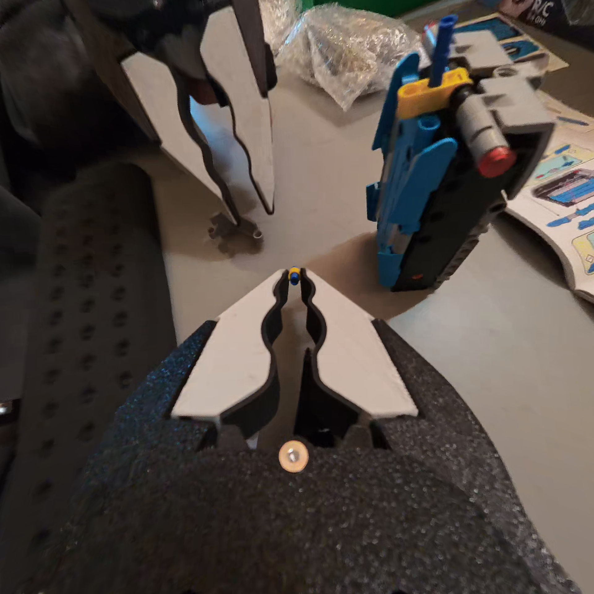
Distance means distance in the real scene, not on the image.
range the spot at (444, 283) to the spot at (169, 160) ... 294mm
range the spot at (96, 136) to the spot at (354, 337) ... 359mm
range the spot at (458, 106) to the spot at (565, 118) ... 238mm
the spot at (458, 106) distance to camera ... 84mm
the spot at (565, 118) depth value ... 215mm
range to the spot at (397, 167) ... 119mm
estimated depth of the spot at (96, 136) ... 274mm
